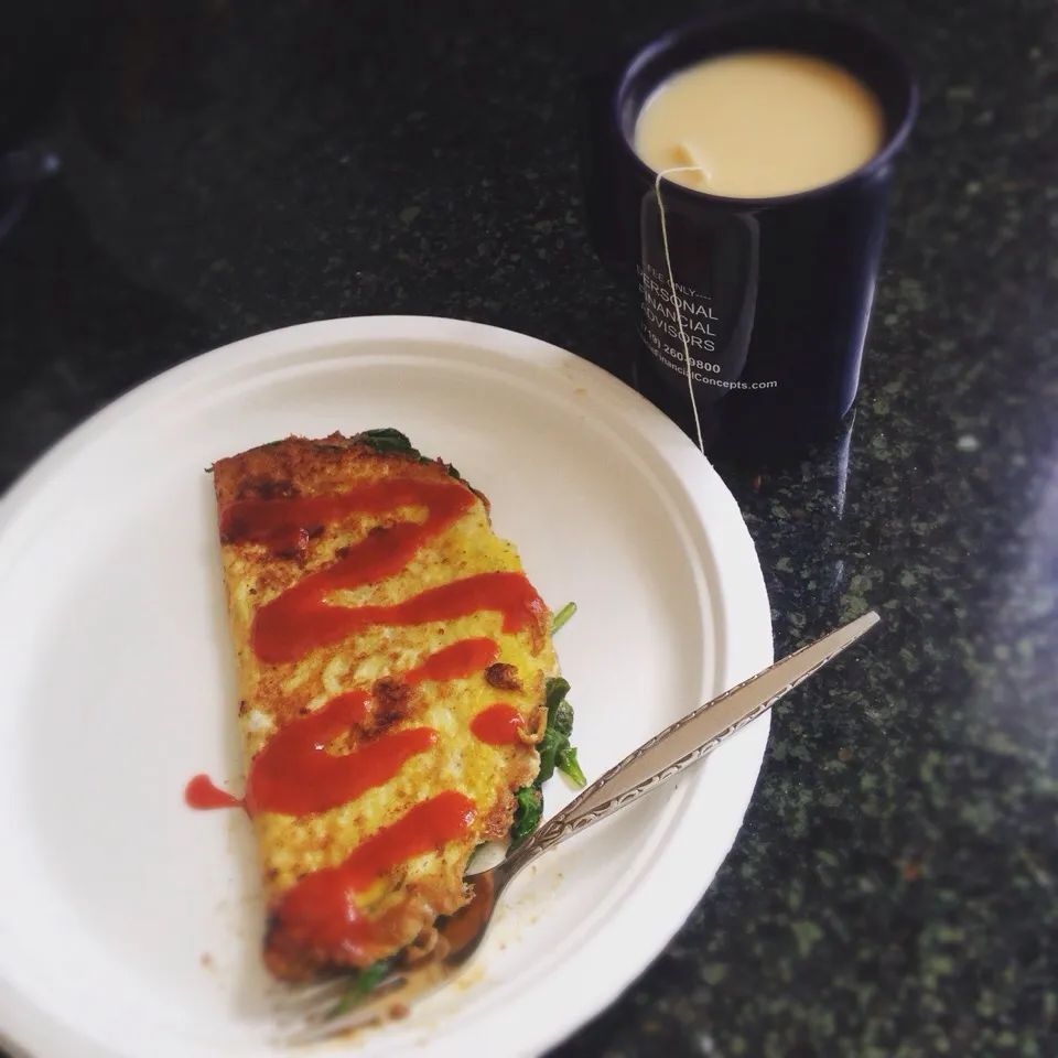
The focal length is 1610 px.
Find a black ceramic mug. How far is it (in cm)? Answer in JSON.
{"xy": [743, 249], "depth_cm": 41.1}
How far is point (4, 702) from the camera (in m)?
0.456
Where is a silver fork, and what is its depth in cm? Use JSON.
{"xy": [552, 832], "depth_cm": 41.1}
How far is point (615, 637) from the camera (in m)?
0.453
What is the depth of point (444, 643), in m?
0.451
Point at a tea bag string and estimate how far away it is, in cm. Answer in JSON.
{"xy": [673, 287], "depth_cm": 43.2}
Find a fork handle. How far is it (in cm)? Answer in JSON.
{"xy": [688, 741], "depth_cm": 41.4}
